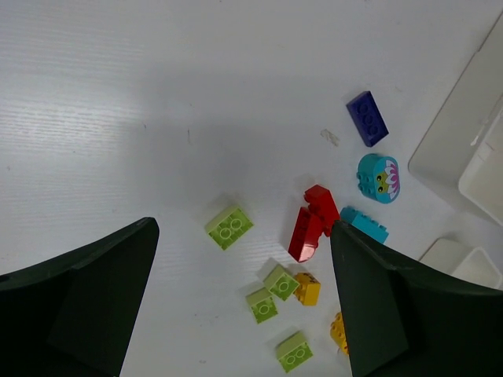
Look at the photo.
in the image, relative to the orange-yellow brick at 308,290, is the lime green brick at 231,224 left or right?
left
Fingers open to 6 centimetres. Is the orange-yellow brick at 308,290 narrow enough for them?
yes
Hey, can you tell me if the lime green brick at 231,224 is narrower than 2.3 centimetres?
no
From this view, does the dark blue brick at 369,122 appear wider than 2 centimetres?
yes
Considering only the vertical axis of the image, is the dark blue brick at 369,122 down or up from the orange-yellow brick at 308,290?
up
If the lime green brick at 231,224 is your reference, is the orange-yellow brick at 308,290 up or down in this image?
down
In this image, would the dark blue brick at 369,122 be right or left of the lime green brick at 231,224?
right
